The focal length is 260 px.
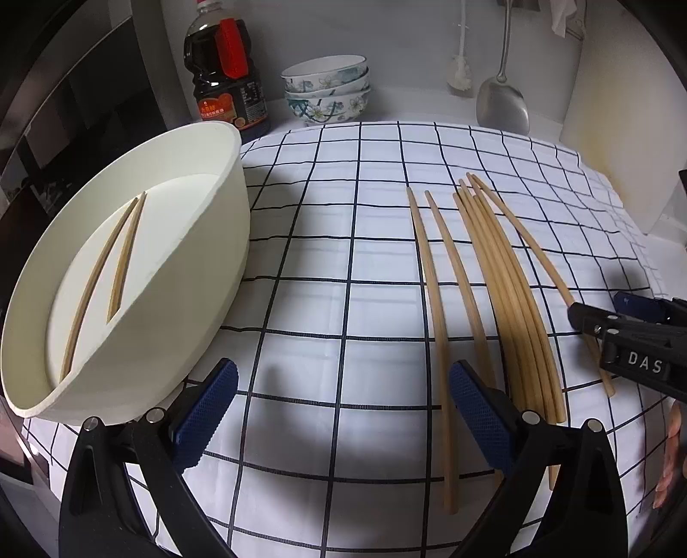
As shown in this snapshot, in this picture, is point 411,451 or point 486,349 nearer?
point 411,451

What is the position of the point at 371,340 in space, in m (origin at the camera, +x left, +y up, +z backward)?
(-0.016, -0.030, -0.145)

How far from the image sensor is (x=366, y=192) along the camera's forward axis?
0.734ft

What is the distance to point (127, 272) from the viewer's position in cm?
15.9

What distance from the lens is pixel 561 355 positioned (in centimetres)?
12.5

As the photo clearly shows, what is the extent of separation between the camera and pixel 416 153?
0.844ft

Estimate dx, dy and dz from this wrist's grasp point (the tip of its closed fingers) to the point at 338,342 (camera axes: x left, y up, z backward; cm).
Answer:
(0.3, 0.4, -1.5)

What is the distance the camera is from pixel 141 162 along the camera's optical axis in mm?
210

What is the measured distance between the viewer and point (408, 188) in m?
0.224

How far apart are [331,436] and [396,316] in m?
0.078

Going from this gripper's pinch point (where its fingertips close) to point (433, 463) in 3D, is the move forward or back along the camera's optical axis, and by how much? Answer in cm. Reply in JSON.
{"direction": "back", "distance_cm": 2.7}

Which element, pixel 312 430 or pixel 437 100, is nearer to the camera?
pixel 312 430

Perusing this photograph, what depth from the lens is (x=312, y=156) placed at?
265 millimetres

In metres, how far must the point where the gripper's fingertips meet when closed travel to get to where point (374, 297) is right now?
0.047

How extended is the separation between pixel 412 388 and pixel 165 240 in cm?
20.9

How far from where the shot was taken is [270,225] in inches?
8.12

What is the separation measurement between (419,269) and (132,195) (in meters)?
0.326

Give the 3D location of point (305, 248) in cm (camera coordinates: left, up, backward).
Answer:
(2.8, 2.8, -18.8)

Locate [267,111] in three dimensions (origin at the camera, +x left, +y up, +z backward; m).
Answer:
(0.116, 0.268, -0.324)

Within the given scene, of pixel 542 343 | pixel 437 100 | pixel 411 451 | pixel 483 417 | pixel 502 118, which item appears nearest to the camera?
pixel 483 417

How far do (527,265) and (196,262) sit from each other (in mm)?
215

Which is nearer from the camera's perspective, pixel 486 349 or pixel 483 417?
pixel 483 417

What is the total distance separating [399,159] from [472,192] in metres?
0.086

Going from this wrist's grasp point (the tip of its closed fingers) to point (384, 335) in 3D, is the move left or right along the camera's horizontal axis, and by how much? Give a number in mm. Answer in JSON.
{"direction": "right", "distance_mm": 23}

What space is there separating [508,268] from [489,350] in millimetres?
66

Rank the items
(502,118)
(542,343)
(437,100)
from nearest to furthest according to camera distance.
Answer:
(542,343) → (502,118) → (437,100)

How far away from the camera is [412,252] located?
18.0 cm
